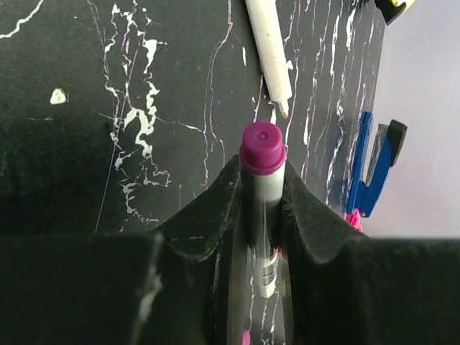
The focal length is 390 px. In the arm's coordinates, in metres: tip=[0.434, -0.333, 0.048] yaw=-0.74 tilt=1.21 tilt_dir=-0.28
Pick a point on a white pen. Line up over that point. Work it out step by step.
White pen: at (266, 254)
Going straight down, the gripper lands at: (189, 148)
Gap right in the picture ~ -0.023 m (measured parallel to the ground, though from here the point appears right of the landing spot)
Gap up in the picture ~ -0.019 m
Picture right, in the arm's axes = (cos(yaw), sin(yaw)) = (cos(-0.74), sin(-0.74)) = (0.738, -0.674)
Picture up, in the arm's axes = (-sin(yaw), cos(yaw)) = (0.674, 0.738)
Move = gap right * picture right + gap up * picture up = -0.023 * (0.738, -0.674) + (-0.019) * (0.674, 0.738) = (-0.030, 0.001) m
Target = tip + move = (0.434, -0.333) + (-0.030, 0.001) = (0.404, -0.332) m
Length of the move = sqrt((-0.030)**2 + 0.001**2) = 0.030 m
Lined up already (within 0.02 m)? 0.030 >= 0.02, so no
